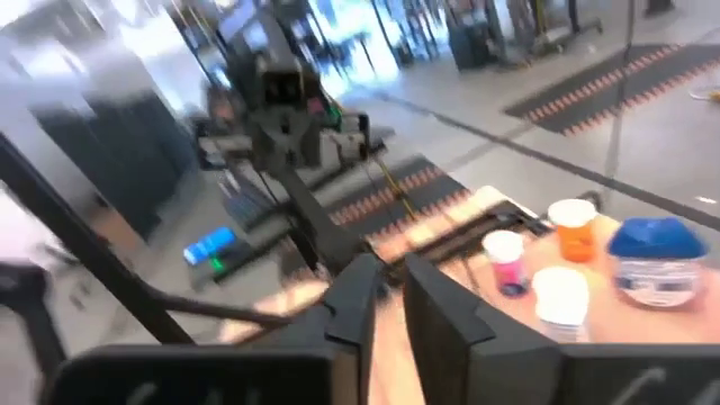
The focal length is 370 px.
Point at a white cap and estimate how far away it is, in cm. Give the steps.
Location: (503, 246)
Edges: (483, 246), (523, 246)
Size in pixels = 523 - 483 = 40 px
Real size ~ 4.4 cm
Depth = focal length * real size / size in pixels = 370 * 4.4 / 40 = 40.7 cm
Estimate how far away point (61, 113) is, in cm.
405.1
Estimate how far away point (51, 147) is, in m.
4.035
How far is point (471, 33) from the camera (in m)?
4.567
